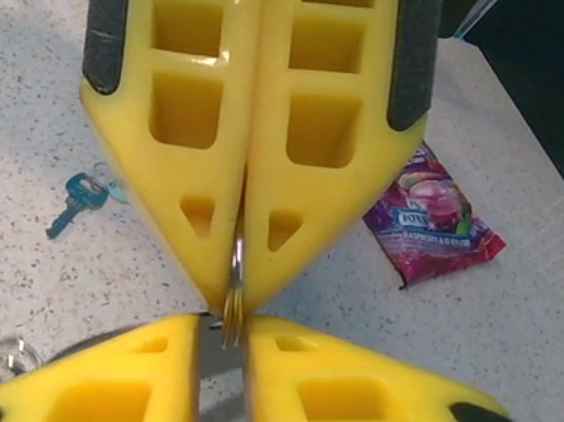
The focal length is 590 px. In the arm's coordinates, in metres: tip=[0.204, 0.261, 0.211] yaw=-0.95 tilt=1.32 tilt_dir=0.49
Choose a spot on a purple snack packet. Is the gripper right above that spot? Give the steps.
Purple snack packet: at (427, 218)
Spot straight below the gripper: (221, 343)
Offset right in the picture ≈ 0.267 m
Offset up in the picture ≈ 0.238 m
Picture right, in the arm's axes = (cos(yaw), sin(yaw)) = (cos(-0.95), sin(-0.95)) = (0.582, -0.813)
Picture up, in the arm's axes = (-sin(yaw), cos(yaw)) = (0.813, 0.582)
Move = offset right · picture right + offset up · picture up = 0.267 · (0.582, -0.813) + 0.238 · (0.813, 0.582) = (0.349, -0.079) m
Target = tip + move = (0.204, 0.261) + (0.349, -0.079) = (0.553, 0.182) m
Length of the move = √(0.349² + (-0.079)²) = 0.358 m
Lined up (within 0.02 m)? 0.358 ≥ 0.02, so no
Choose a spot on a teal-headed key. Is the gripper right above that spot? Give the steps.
Teal-headed key: at (79, 199)
Spot straight below the gripper: (221, 343)
Offset right in the picture ≈ 0.009 m (as if seen from straight overhead; perspective puts the point's pixel left of the landing spot)
Offset up in the picture ≈ 0.184 m
Picture right, in the arm's axes = (cos(yaw), sin(yaw)) = (cos(-0.95), sin(-0.95)) = (0.582, -0.813)
Picture up, in the arm's axes = (-sin(yaw), cos(yaw)) = (0.813, 0.582)
Move = offset right · picture right + offset up · picture up = 0.009 · (0.582, -0.813) + 0.184 · (0.813, 0.582) = (0.155, 0.100) m
Target = tip + move = (0.204, 0.261) + (0.155, 0.100) = (0.359, 0.361) m
Length of the move = √(0.155² + 0.100²) = 0.184 m
Lined up (within 0.02 m)? 0.184 ≥ 0.02, so no
